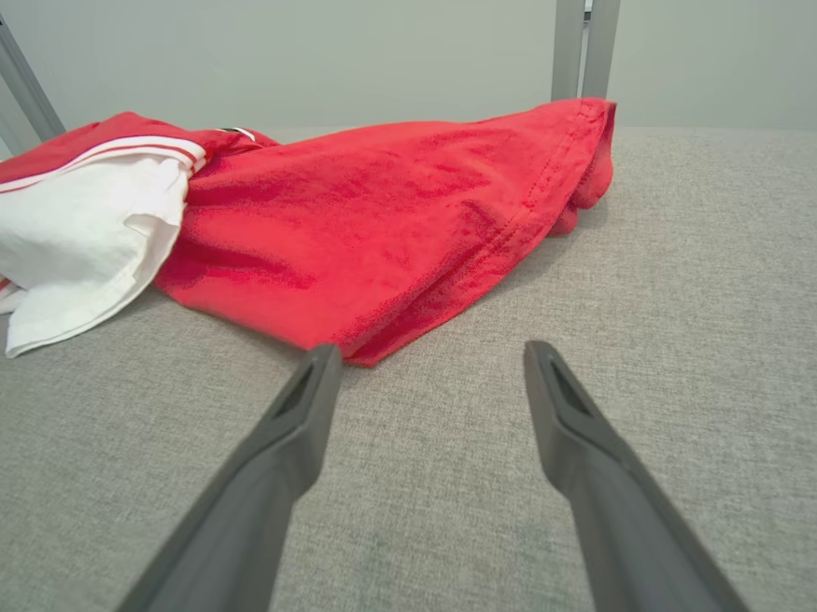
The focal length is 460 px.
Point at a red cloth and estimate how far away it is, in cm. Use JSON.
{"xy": [359, 229], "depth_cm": 22.4}
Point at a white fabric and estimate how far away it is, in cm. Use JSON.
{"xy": [76, 233], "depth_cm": 23.9}
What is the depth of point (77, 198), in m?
0.25
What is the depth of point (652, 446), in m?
0.15
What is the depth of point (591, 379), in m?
0.18
